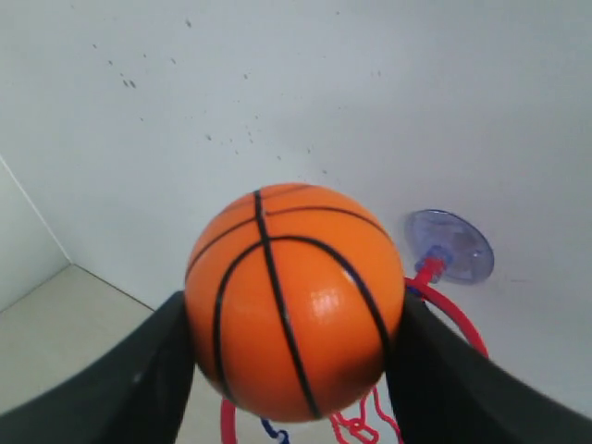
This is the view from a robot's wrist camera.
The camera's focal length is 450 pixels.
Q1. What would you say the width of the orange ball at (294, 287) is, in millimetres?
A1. The orange ball at (294, 287): about 49 millimetres.

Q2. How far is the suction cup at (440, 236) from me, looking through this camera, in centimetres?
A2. 20 centimetres, roughly.

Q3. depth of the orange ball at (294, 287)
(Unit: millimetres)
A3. 92 millimetres.

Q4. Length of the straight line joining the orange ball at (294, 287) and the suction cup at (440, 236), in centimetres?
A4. Roughly 13 centimetres.

